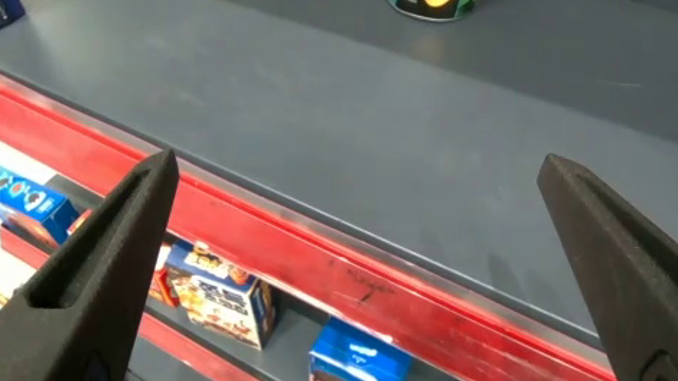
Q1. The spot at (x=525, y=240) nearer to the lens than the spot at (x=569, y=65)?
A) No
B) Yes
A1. B

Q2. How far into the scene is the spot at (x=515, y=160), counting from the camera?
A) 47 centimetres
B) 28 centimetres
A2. B

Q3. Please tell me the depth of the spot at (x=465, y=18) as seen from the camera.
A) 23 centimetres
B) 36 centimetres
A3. B

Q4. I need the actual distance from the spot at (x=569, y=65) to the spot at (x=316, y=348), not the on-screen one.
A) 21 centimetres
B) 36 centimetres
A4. B

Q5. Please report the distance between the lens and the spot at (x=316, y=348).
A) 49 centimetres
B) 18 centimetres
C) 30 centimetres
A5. A

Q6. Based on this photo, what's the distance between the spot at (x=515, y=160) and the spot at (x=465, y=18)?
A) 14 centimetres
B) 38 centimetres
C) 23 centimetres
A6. A

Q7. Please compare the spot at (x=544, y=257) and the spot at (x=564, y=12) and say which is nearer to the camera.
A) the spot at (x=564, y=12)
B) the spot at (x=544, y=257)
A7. B

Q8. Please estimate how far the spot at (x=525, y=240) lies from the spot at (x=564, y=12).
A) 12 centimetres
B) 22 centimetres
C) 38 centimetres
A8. B

